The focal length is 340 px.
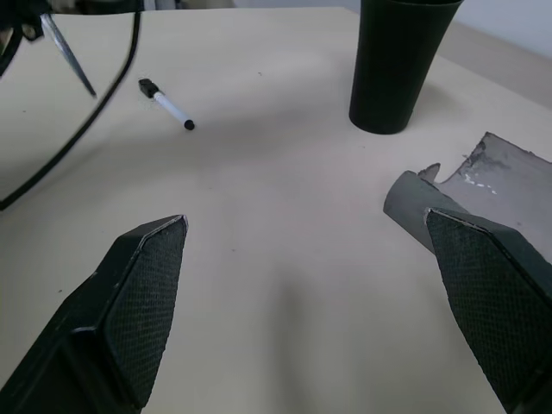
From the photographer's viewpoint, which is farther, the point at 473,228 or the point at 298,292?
the point at 298,292

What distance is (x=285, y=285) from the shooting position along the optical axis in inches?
7.62

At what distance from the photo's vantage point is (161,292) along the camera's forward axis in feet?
0.261

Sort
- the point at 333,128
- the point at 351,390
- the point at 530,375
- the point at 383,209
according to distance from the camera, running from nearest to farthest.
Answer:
1. the point at 530,375
2. the point at 351,390
3. the point at 383,209
4. the point at 333,128

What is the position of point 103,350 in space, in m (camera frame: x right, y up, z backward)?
(-0.028, -0.024, -0.057)

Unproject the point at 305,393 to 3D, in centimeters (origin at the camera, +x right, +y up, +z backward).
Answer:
(1.5, -8.4, -15.2)

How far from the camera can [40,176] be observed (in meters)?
0.252

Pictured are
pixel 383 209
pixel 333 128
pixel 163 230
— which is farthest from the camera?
pixel 333 128

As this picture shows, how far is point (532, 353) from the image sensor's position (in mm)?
60

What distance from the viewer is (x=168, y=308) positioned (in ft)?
0.277

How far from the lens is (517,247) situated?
7.0cm

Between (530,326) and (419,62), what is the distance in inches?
10.93

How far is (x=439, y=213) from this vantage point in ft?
0.314

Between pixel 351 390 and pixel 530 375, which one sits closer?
pixel 530 375

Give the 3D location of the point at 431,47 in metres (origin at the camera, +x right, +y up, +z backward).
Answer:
(0.132, 0.132, -0.280)

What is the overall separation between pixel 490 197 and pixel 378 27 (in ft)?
0.519

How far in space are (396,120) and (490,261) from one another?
275 mm

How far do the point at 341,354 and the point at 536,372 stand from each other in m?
0.112

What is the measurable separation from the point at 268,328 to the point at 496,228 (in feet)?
0.411

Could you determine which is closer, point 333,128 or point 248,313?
point 248,313

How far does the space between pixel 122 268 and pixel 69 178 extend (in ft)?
0.739

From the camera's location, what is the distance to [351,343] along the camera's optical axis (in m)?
0.168

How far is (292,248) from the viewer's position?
0.214m
